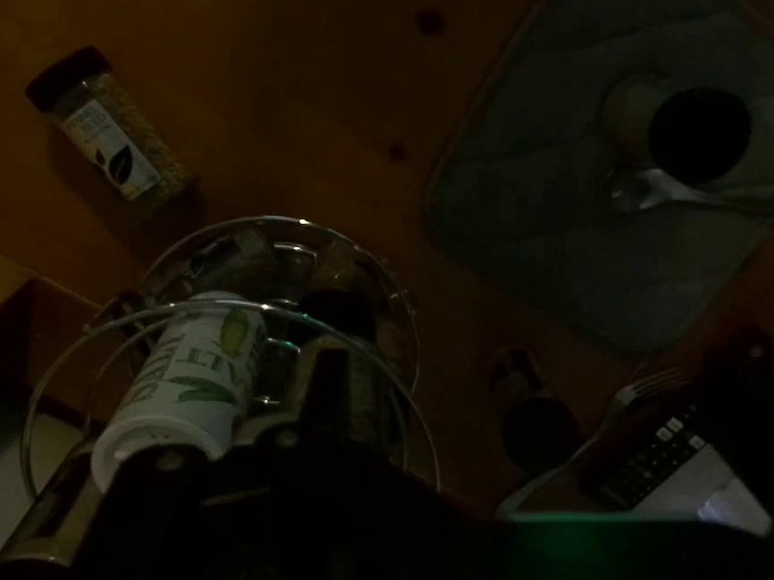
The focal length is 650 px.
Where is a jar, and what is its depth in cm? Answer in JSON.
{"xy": [73, 92], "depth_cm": 34.4}
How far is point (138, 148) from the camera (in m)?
0.356
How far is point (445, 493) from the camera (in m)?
0.506
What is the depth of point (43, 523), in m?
0.224
